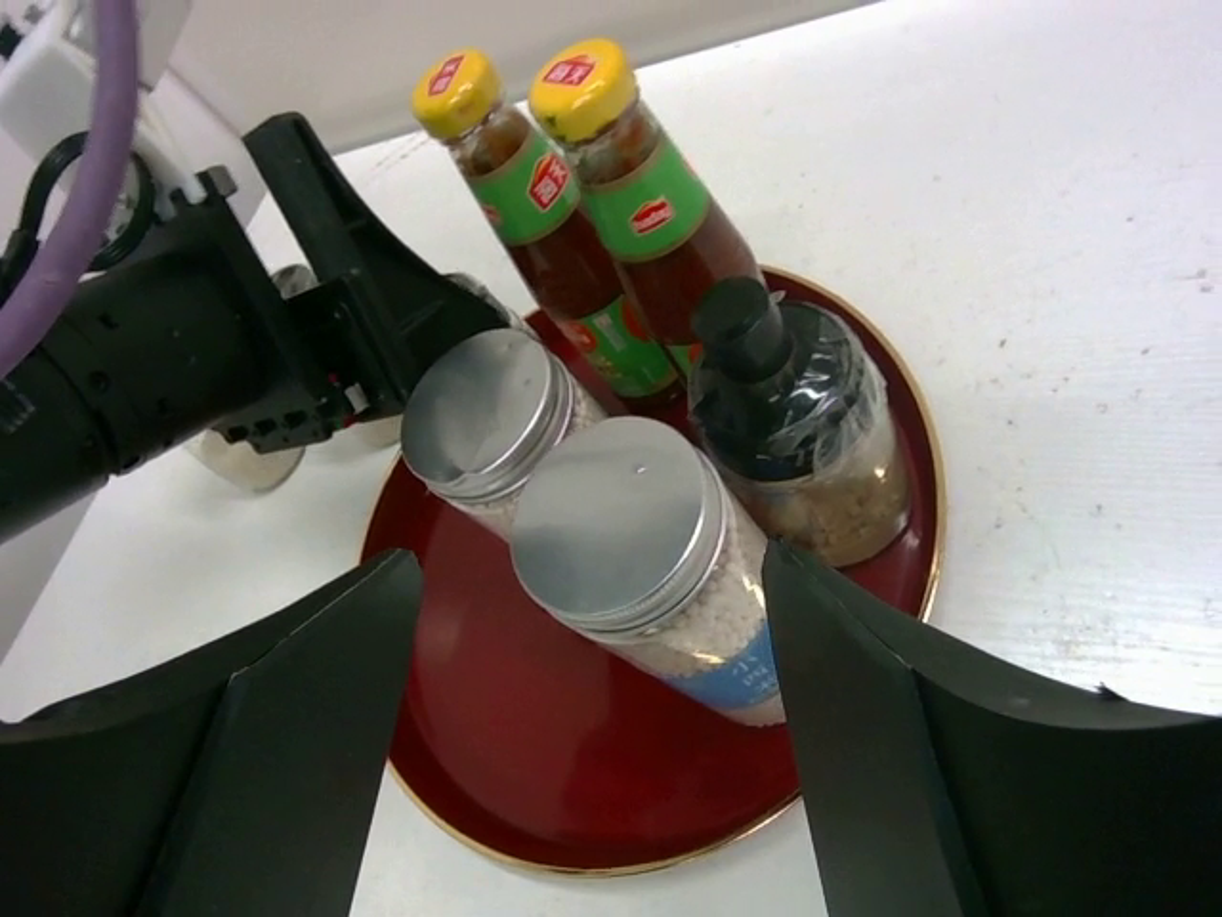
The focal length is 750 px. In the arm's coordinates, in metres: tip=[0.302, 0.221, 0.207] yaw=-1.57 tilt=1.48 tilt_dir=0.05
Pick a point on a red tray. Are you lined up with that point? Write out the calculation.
Red tray: at (548, 755)
Where the gripper would land, going straight down: (825, 752)
Error right in the image ≈ -0.121 m
Error up in the image ≈ 0.012 m
Image right, in the arm's axes = (cos(yaw), sin(yaw)) = (cos(-1.57), sin(-1.57)) = (0.001, -1.000)
Image up, in the arm's axes = (-sin(yaw), cos(yaw)) = (1.000, 0.001)
Move = error right × image right + error up × image up = -0.121 × (0.001, -1.000) + 0.012 × (1.000, 0.001) = (0.012, 0.121) m
Goal = tip + move = (0.302, 0.221) + (0.012, 0.121) = (0.314, 0.342) m
Length of the move = √(0.012² + 0.121²) = 0.122 m
Lined up (within 0.02 m)? 0.122 ≥ 0.02, so no
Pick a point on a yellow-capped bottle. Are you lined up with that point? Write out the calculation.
Yellow-capped bottle: at (673, 243)
Where the gripper would land, going straight down: (825, 752)
Error right in the image ≈ 0.005 m (as if seen from straight overhead; perspective puts the point's pixel left of the landing spot)
Error up in the image ≈ 0.141 m
Image right, in the arm's axes = (cos(yaw), sin(yaw)) = (cos(-1.57), sin(-1.57)) = (0.001, -1.000)
Image up, in the arm's axes = (-sin(yaw), cos(yaw)) = (1.000, 0.001)
Move = error right × image right + error up × image up = 0.005 × (0.001, -1.000) + 0.141 × (1.000, 0.001) = (0.141, -0.005) m
Goal = tip + move = (0.302, 0.221) + (0.141, -0.005) = (0.443, 0.216) m
Length of the move = √(0.141² + (-0.005)²) = 0.141 m
Lined up (within 0.02 m)? 0.141 ≥ 0.02, so no
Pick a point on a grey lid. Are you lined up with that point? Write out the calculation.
Grey lid: at (621, 511)
Where the gripper would land, going straight down: (825, 752)
Error right in the image ≈ -0.008 m
Error up in the image ≈ 0.030 m
Image right, in the arm's axes = (cos(yaw), sin(yaw)) = (cos(-1.57), sin(-1.57)) = (0.001, -1.000)
Image up, in the arm's axes = (-sin(yaw), cos(yaw)) = (1.000, 0.001)
Move = error right × image right + error up × image up = -0.008 × (0.001, -1.000) + 0.030 × (1.000, 0.001) = (0.030, 0.008) m
Goal = tip + move = (0.302, 0.221) + (0.030, 0.008) = (0.332, 0.229) m
Length of the move = √(0.030² + 0.008²) = 0.031 m
Lined up (within 0.02 m)? 0.031 ≥ 0.02, so no
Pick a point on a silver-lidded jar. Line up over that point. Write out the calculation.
Silver-lidded jar: at (638, 553)
Where the gripper would land, going straight down: (825, 752)
Error right in the image ≈ -0.005 m
Error up in the image ≈ 0.017 m
Image right, in the arm's axes = (cos(yaw), sin(yaw)) = (cos(-1.57), sin(-1.57)) = (0.001, -1.000)
Image up, in the arm's axes = (-sin(yaw), cos(yaw)) = (1.000, 0.001)
Move = error right × image right + error up × image up = -0.005 × (0.001, -1.000) + 0.017 × (1.000, 0.001) = (0.017, 0.005) m
Goal = tip + move = (0.302, 0.221) + (0.017, 0.005) = (0.319, 0.226) m
Length of the move = √(0.017² + 0.005²) = 0.018 m
Lined up already (within 0.02 m)? 0.018 < 0.02, so yes
